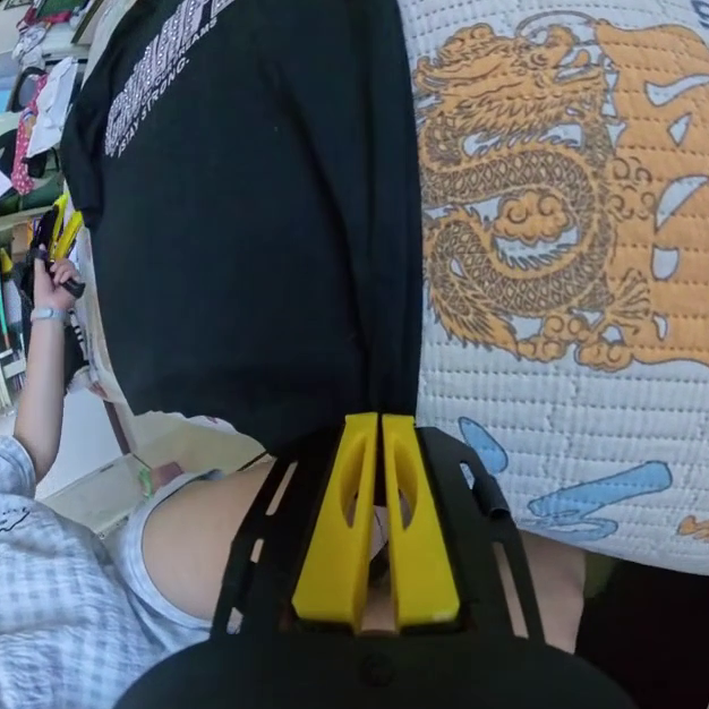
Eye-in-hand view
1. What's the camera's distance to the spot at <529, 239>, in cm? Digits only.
11
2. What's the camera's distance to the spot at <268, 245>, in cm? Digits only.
20
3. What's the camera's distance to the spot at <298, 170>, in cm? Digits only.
17
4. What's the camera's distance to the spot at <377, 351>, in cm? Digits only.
17
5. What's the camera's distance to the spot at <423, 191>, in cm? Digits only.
14
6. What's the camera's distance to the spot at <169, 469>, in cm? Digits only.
175
